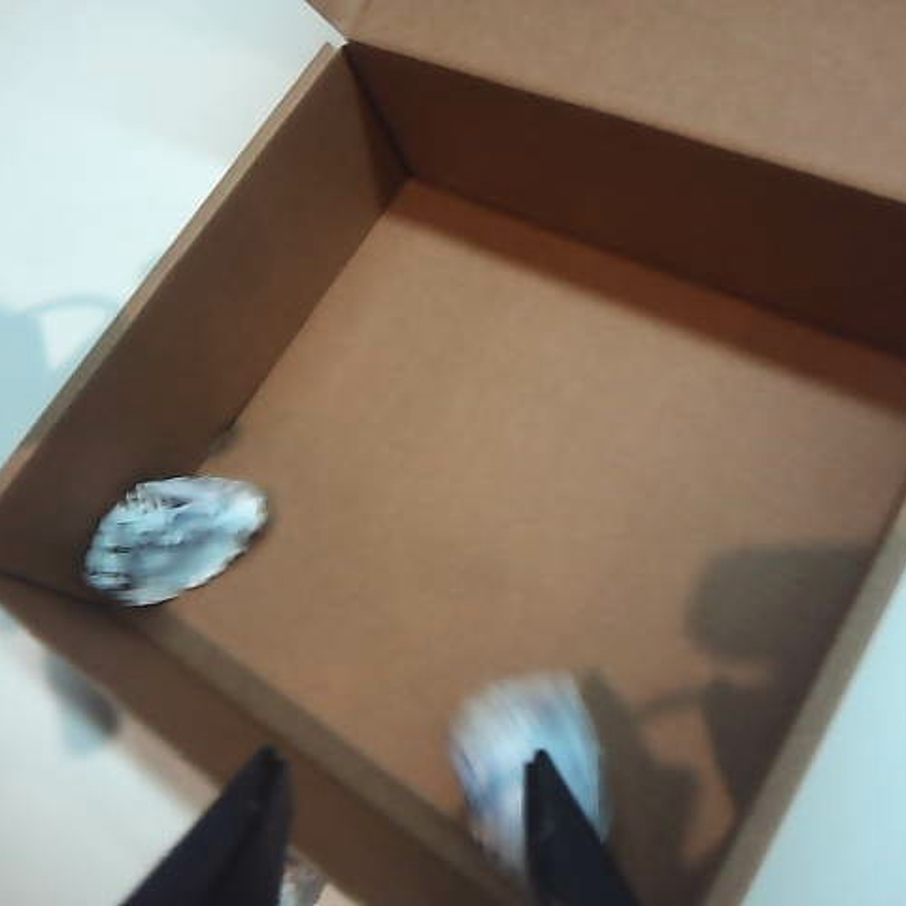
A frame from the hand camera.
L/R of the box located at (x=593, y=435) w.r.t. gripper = Right
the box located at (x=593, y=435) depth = 10.1 inches
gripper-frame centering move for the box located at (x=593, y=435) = 1.4 inches right / 1.9 inches down
